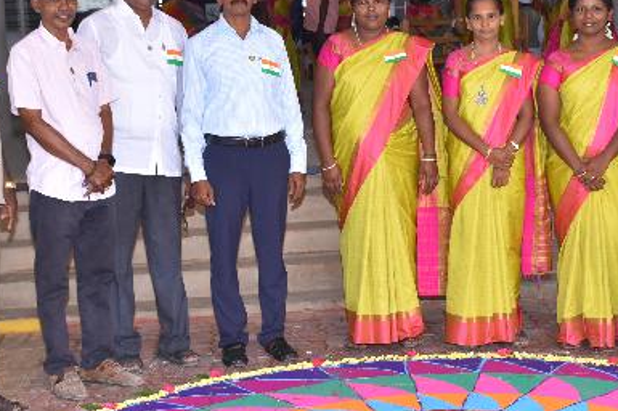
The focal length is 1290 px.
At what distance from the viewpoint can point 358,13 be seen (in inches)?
221

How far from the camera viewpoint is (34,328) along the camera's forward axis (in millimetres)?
6689

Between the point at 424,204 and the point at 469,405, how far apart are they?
133 cm

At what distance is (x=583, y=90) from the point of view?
5.47 metres

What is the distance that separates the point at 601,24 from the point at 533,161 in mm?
716

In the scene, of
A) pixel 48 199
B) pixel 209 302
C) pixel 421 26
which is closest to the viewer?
pixel 48 199

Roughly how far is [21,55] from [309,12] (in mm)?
6570

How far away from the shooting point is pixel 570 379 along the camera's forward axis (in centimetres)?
512

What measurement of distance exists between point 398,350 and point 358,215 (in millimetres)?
635

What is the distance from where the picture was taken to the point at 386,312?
5.72 metres

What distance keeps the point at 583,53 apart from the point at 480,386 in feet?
4.96

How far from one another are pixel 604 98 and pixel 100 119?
210 centimetres

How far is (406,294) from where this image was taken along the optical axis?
5730 millimetres

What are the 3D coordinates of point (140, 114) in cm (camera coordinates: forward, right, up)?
(540, -69, 37)

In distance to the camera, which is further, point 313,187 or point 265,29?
point 313,187

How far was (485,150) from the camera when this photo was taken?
18.2 ft

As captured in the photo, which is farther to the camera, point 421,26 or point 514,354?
point 421,26

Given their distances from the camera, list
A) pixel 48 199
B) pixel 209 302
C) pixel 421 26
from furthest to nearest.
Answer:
pixel 421 26 → pixel 209 302 → pixel 48 199

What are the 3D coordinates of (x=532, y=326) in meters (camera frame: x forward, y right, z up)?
(6.14, 1.07, -0.58)

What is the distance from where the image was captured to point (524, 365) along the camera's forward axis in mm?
5377

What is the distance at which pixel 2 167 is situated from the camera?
5.17 m

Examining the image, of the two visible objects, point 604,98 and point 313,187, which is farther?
point 313,187

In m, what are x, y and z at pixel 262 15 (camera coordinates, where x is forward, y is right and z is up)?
(11.55, -0.41, 1.69)
